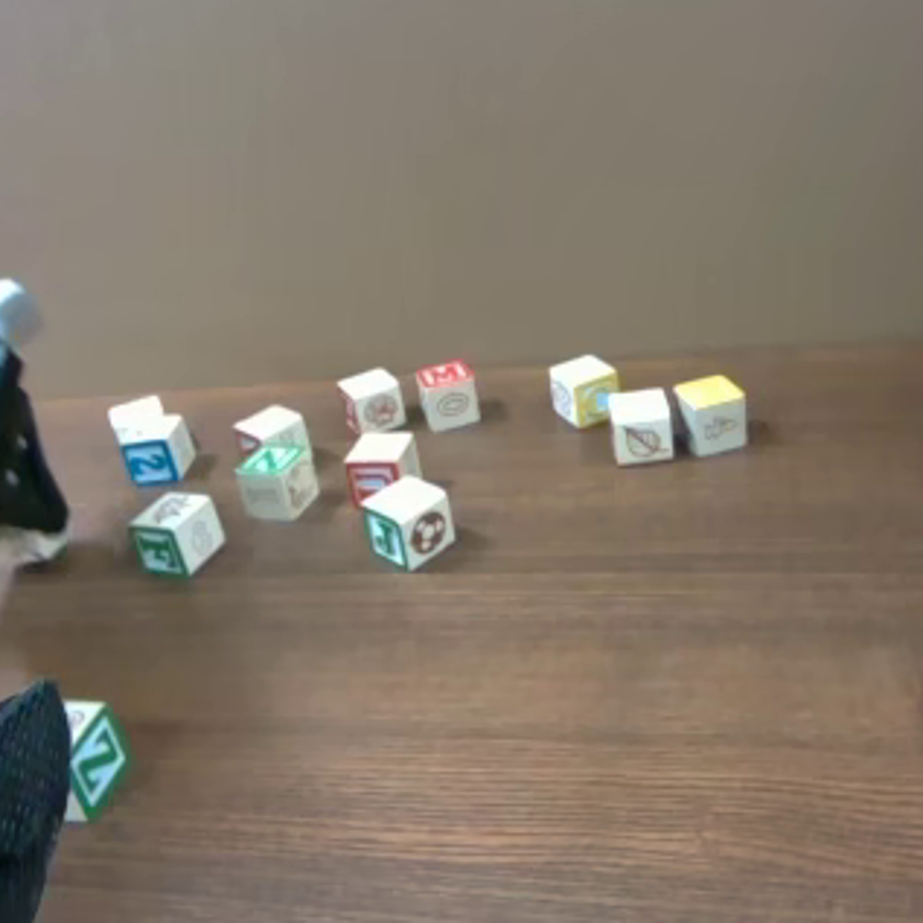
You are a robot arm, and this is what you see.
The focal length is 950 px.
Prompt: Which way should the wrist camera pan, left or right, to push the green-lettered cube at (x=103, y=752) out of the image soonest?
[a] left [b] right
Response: b

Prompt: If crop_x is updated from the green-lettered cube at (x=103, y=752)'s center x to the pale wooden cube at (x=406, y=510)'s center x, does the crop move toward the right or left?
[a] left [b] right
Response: b

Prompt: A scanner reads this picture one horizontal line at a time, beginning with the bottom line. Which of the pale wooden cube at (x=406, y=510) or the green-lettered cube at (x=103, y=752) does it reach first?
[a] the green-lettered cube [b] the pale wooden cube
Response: a

